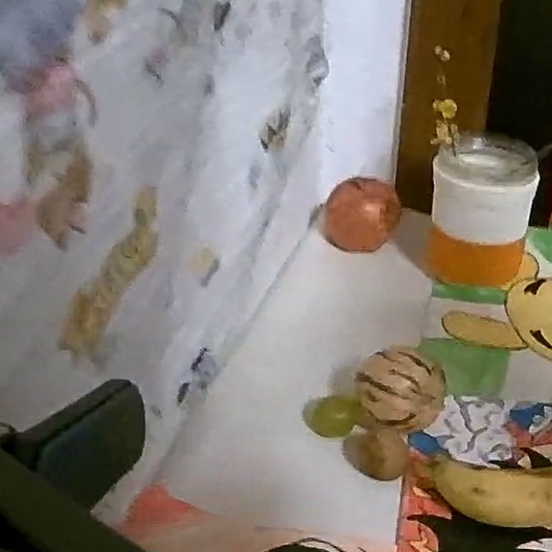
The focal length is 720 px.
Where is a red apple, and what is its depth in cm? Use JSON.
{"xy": [361, 212], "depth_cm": 57.4}
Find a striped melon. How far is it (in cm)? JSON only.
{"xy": [401, 388], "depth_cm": 37.7}
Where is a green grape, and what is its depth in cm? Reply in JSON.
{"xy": [330, 417], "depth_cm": 38.6}
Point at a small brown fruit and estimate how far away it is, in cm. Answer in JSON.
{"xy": [376, 454], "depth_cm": 35.7}
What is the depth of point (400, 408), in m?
0.375
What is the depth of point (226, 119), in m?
0.337
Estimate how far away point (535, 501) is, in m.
0.324
